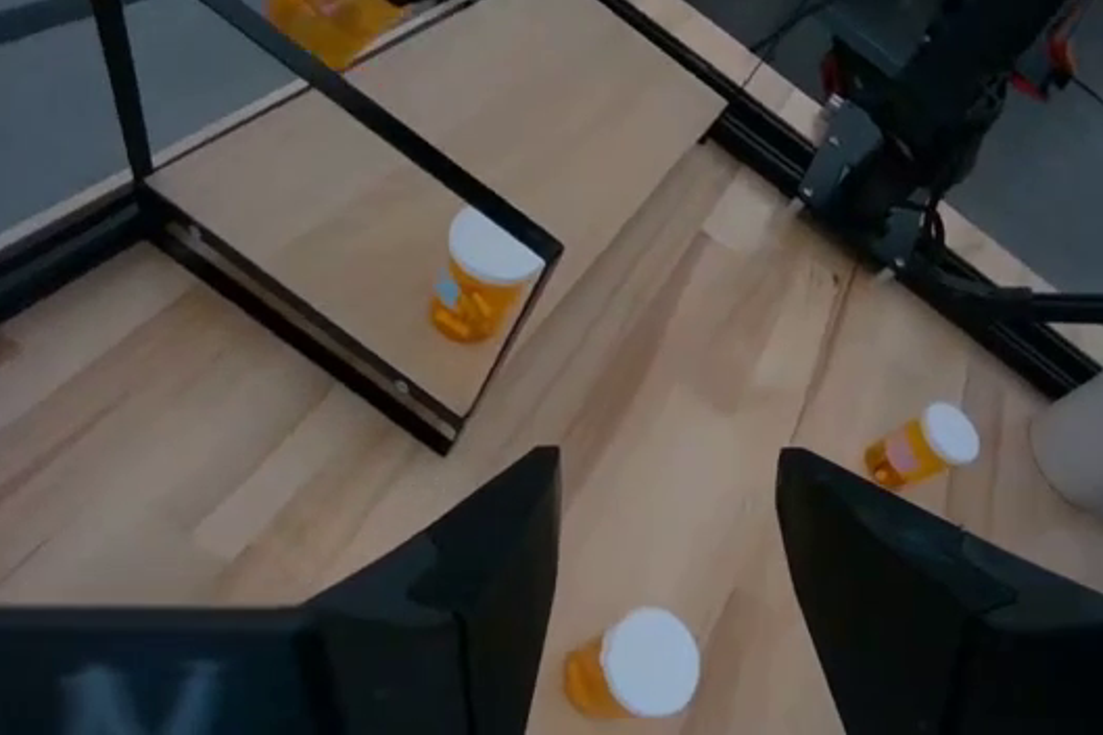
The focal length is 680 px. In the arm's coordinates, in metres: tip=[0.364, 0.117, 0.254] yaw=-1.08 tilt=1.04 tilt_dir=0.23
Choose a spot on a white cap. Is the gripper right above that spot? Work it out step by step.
White cap: at (650, 654)
Spot straight below the gripper: (407, 722)
Error right in the image ≈ 0.091 m
Error up in the image ≈ 0.024 m
Image right, in the arm's axes = (cos(yaw), sin(yaw)) = (cos(-1.08), sin(-1.08)) = (0.471, -0.882)
Image up, in the arm's axes = (-sin(yaw), cos(yaw)) = (0.882, 0.471)
Move = error right * image right + error up * image up = 0.091 * (0.471, -0.882) + 0.024 * (0.882, 0.471) = (0.064, -0.069) m
New position = tip + move = (0.364, 0.117) + (0.064, -0.069) = (0.428, 0.048) m
Distance to move = sqrt(0.064^2 + (-0.069)^2) = 0.094 m
Lined up (within 0.02 m)? 0.094 >= 0.02, so no
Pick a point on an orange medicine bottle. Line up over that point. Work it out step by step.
Orange medicine bottle: at (930, 445)
Spot straight below the gripper: (407, 722)
Error right in the image ≈ 0.307 m
Error up in the image ≈ 0.178 m
Image right, in the arm's axes = (cos(yaw), sin(yaw)) = (cos(-1.08), sin(-1.08)) = (0.471, -0.882)
Image up, in the arm's axes = (-sin(yaw), cos(yaw)) = (0.882, 0.471)
Move = error right * image right + error up * image up = 0.307 * (0.471, -0.882) + 0.178 * (0.882, 0.471) = (0.302, -0.187) m
New position = tip + move = (0.364, 0.117) + (0.302, -0.187) = (0.666, -0.070) m
Distance to move = sqrt(0.302^2 + (-0.187)^2) = 0.355 m
Lined up to begin with (within 0.02 m)? 0.355 >= 0.02, so no
